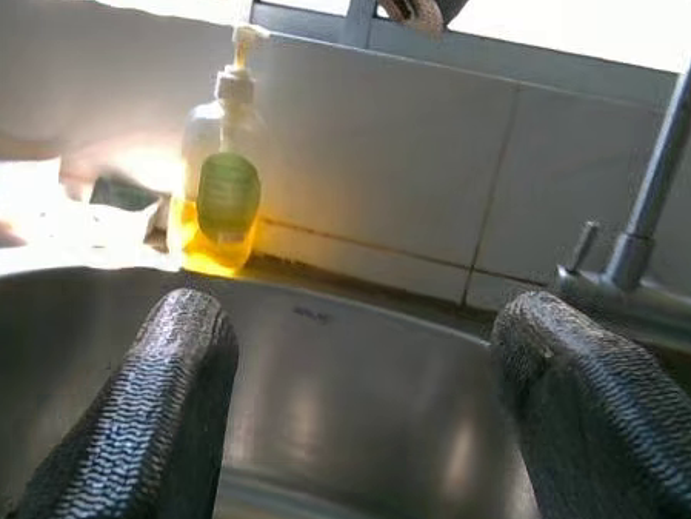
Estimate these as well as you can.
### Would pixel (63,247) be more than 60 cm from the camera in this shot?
no

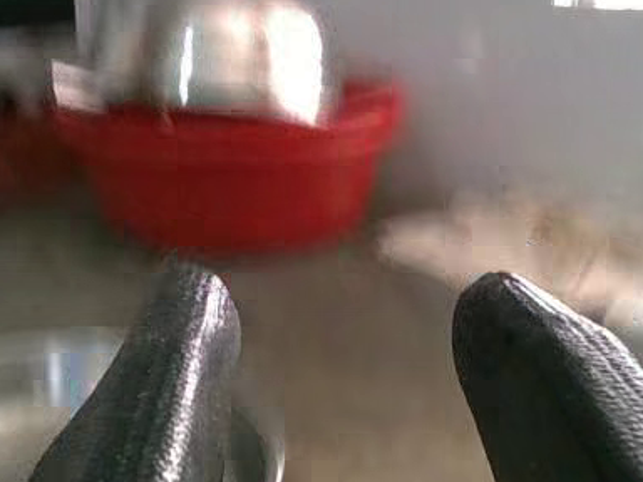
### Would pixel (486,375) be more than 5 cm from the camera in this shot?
yes

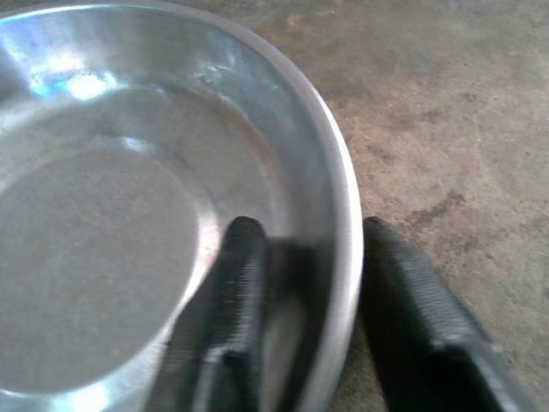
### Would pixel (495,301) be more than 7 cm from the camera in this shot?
yes

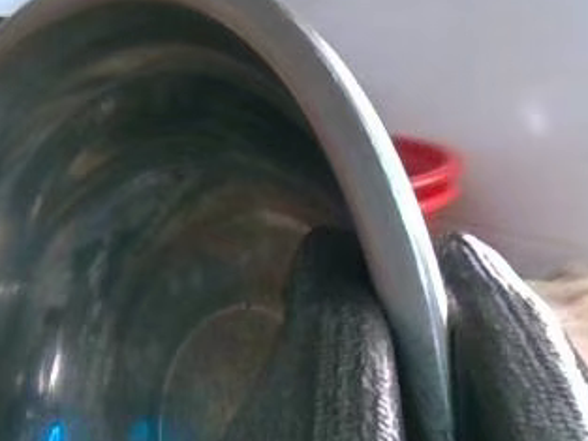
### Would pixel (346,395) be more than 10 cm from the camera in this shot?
no

